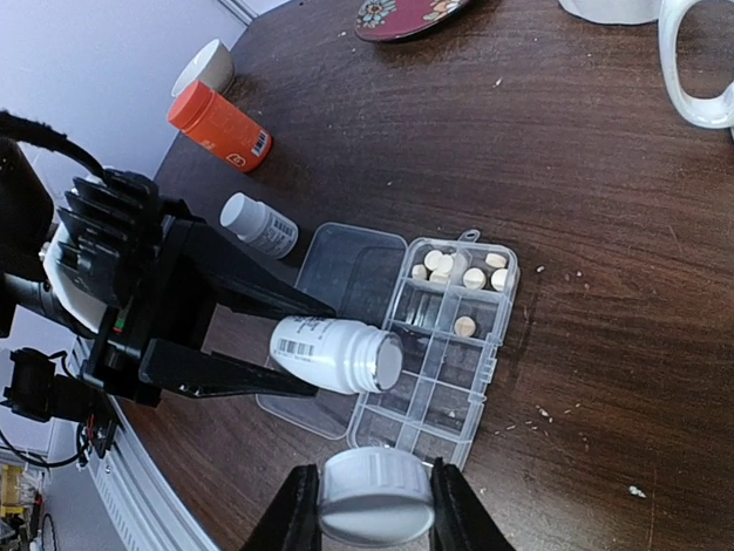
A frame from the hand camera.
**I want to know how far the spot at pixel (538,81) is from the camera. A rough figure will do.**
Roughly 9 in

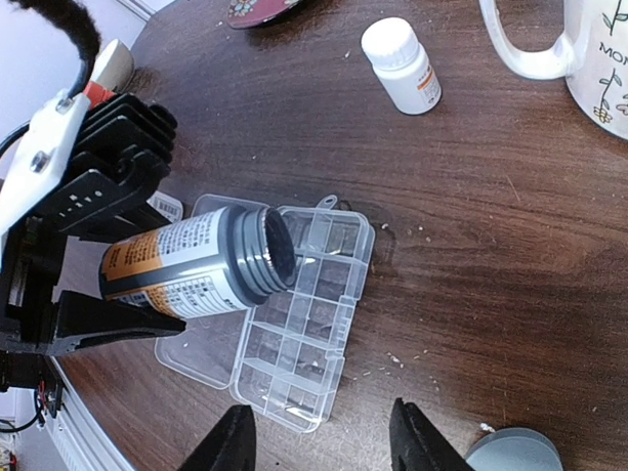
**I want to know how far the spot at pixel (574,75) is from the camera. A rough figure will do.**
Roughly 5 in

